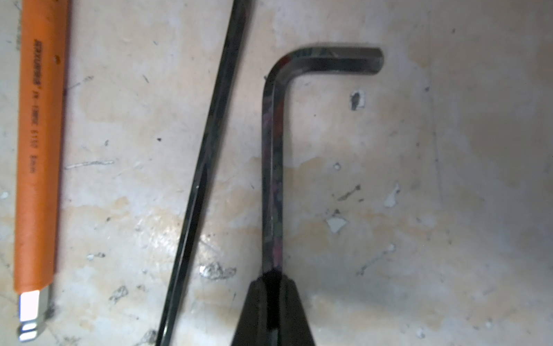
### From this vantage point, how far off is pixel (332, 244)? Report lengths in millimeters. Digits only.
92

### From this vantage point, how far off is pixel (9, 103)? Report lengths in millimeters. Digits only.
76

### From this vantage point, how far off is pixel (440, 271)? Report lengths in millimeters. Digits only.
97

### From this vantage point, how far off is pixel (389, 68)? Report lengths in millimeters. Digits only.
83

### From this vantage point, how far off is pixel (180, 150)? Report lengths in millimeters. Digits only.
83

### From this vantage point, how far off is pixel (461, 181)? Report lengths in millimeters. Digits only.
92

